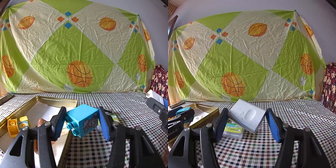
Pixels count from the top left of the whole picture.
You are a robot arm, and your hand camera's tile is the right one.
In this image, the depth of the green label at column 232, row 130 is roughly 21 cm.
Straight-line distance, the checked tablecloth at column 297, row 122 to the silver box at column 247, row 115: 27 cm.
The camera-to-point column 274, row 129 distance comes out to 8 cm.
